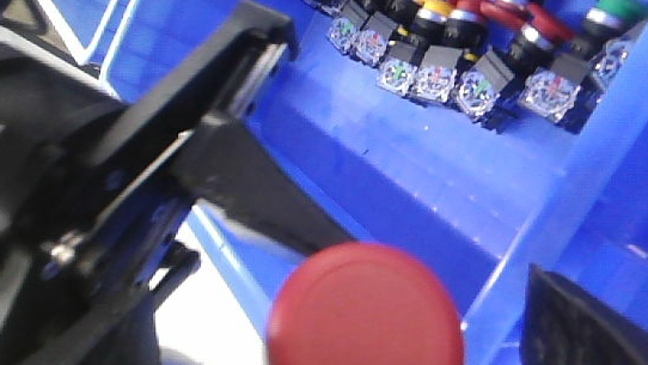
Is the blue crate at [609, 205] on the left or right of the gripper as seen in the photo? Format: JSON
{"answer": "right"}

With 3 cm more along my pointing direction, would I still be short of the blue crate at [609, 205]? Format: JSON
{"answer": true}

